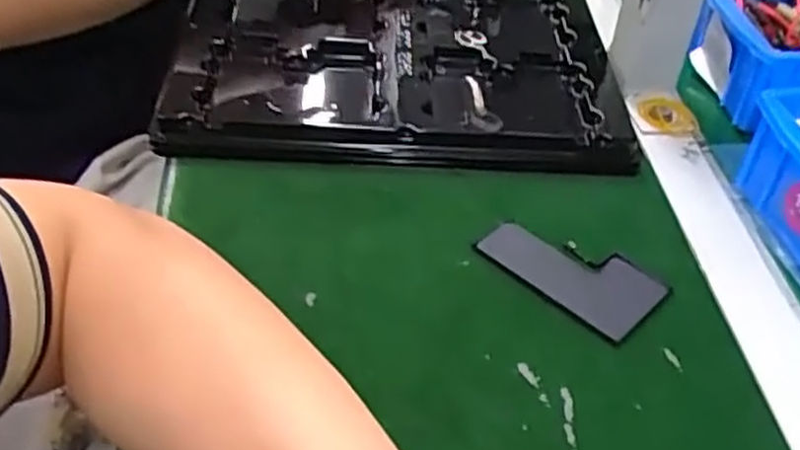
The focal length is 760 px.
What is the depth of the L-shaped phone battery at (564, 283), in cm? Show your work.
Edge pixels: (503, 223), (645, 317)
Real span ~ 9.2 cm
Apparent span = sqrt((645 - 503)**2 + (317 - 223)**2) = 170 px
Distance from the camera = focal length * real span / apparent span = 760 * 9.2 / 170 = 41.1 cm
